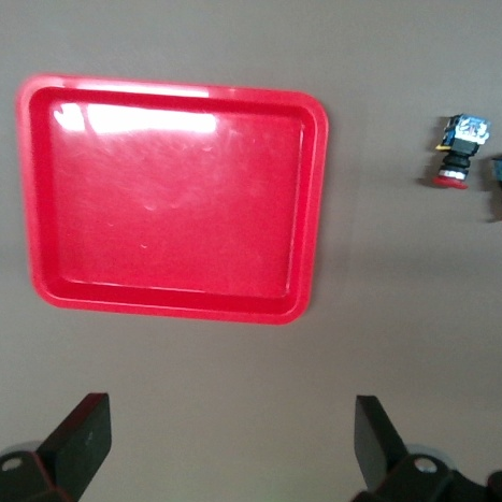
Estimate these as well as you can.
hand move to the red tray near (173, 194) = left 9.1 cm; up 11.4 cm; forward 33.6 cm
